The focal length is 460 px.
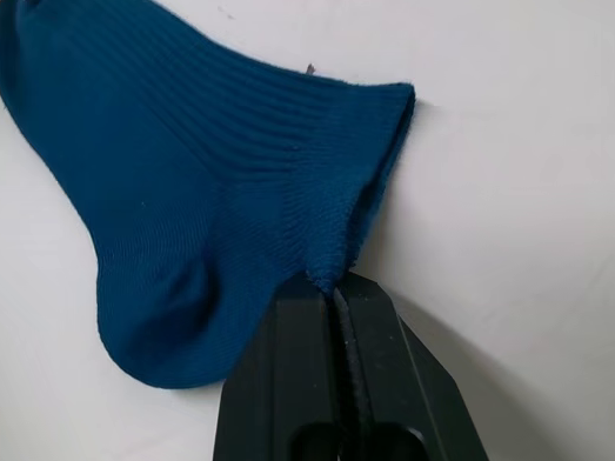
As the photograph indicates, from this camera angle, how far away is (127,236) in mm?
132

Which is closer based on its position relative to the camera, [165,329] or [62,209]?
[165,329]

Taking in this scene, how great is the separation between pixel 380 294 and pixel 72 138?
0.133 metres

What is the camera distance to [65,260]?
148mm

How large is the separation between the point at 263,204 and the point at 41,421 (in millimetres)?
92

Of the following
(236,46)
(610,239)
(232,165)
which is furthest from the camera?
(236,46)

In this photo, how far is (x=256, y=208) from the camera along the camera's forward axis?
11.6 centimetres

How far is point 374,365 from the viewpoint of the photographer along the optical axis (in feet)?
0.212

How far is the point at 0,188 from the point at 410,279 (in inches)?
6.43

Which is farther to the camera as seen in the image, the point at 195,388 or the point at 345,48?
the point at 345,48

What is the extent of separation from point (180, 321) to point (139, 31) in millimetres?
113

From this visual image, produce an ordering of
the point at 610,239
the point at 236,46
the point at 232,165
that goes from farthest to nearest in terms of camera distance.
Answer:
the point at 236,46 → the point at 232,165 → the point at 610,239

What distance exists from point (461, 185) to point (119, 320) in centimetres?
9.2

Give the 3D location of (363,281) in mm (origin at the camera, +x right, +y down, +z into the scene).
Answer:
(11, 10, 91)

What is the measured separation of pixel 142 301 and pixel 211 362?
0.080ft

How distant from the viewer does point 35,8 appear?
0.182 meters

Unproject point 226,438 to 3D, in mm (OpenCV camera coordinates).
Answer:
(-10, 27, 58)

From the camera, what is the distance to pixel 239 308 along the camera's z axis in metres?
0.109

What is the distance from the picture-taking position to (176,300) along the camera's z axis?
0.112 metres

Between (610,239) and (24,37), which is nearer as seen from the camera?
(610,239)

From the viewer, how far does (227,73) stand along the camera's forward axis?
142 millimetres

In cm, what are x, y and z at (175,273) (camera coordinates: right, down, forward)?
(-3.4, 1.1, 11.5)

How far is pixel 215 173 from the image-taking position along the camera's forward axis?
0.420 feet
